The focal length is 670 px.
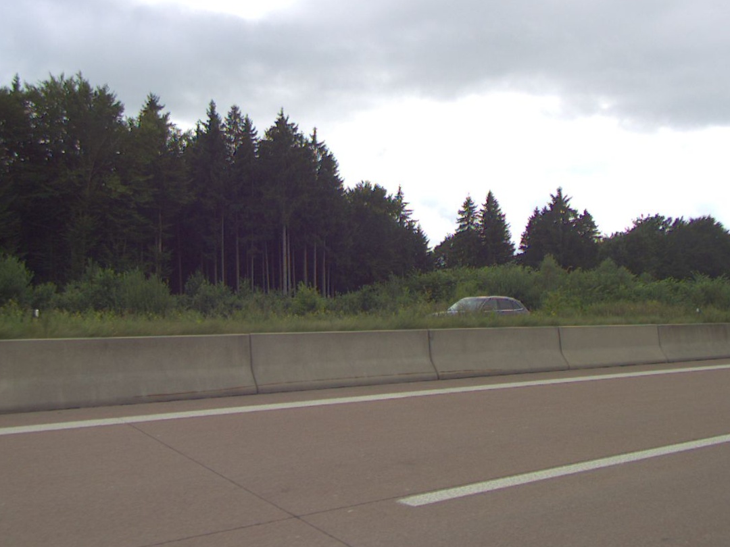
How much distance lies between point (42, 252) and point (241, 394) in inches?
2534

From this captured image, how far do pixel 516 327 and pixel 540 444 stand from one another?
22.0 ft

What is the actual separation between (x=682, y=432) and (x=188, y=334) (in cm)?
586

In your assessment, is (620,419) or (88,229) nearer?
(620,419)

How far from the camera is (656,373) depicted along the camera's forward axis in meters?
12.5

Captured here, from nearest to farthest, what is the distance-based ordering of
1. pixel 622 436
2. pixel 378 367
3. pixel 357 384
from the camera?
pixel 622 436
pixel 357 384
pixel 378 367

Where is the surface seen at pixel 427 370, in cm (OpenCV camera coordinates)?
(100, 156, 1135)

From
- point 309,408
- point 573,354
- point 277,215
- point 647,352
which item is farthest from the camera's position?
point 277,215

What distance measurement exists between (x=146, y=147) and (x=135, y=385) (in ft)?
204

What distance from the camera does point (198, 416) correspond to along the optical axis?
7.09 m

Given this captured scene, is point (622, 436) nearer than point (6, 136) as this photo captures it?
Yes

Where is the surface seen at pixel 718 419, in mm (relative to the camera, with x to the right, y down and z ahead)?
(3911, 1578, 8109)

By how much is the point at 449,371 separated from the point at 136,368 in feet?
18.3

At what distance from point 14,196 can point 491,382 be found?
206 feet

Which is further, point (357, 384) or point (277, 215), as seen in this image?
point (277, 215)

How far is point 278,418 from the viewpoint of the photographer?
7.20 metres

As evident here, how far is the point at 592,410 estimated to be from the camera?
8627 mm

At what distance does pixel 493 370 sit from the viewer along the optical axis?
40.1 feet

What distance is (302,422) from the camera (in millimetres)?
7094

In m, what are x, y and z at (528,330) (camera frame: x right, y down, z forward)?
(3.08, 1.06, 13.42)

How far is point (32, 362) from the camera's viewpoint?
24.5 feet

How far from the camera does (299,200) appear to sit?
254ft

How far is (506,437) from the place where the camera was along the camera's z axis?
22.4 ft
